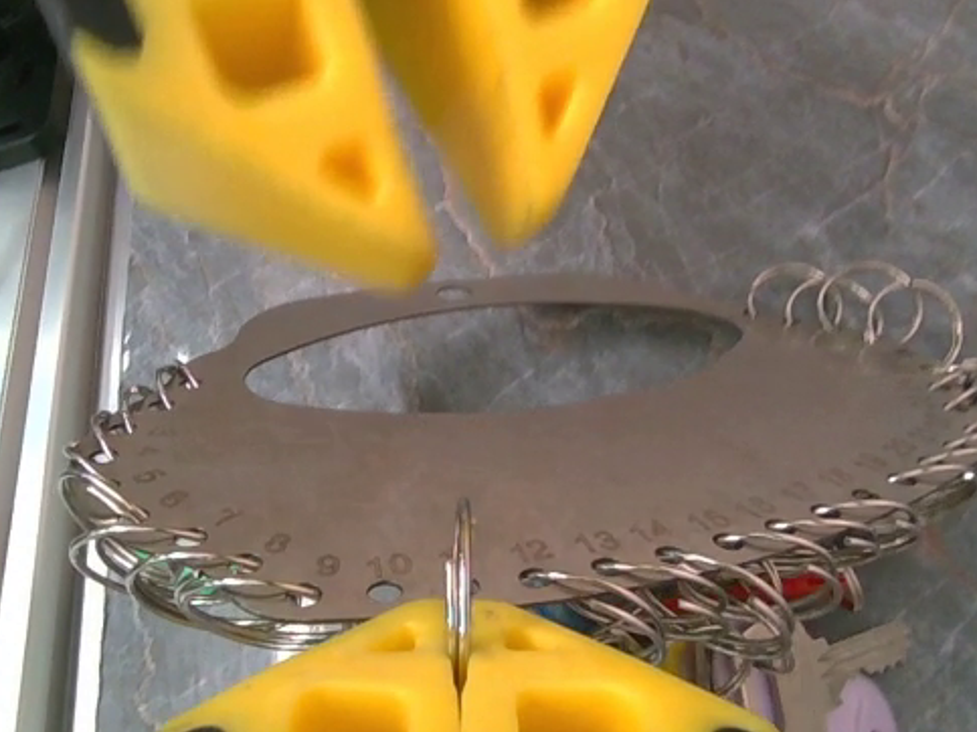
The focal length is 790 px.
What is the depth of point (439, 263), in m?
0.235
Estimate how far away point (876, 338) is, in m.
0.187
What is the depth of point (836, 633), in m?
0.161
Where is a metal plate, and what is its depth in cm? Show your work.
Location: (797, 421)
Edge pixels: (112, 477), (946, 400)
Size in the image = sqrt((946 - 112)^2 + (477 - 400)^2) = 838 px
Real size ≈ 14.6 cm
Depth = focal length * real size / size in the image = 790 * 14.6 / 838 = 13.8 cm
